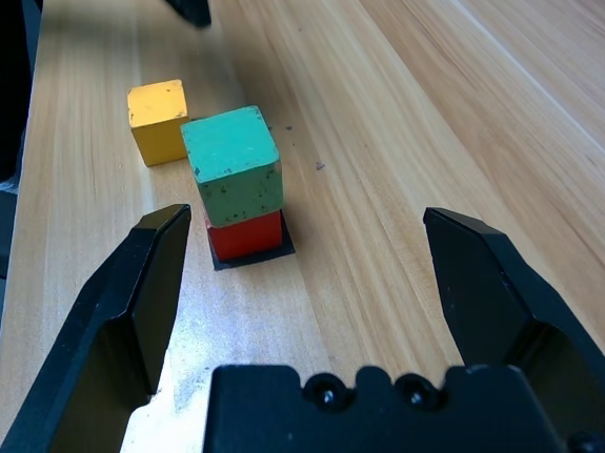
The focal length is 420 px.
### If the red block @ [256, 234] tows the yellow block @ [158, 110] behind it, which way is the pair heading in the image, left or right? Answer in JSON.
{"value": "right"}

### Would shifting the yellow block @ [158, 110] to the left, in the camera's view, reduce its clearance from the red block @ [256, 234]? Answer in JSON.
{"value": "no"}

